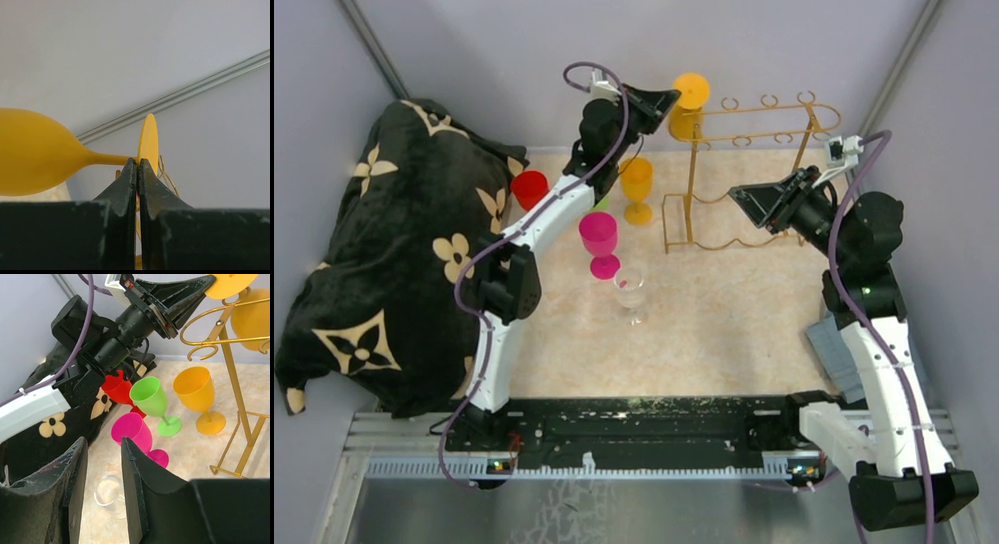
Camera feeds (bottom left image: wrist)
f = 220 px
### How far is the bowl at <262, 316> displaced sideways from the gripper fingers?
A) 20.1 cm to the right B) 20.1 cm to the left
A

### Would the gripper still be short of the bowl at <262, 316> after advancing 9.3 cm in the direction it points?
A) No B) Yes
B

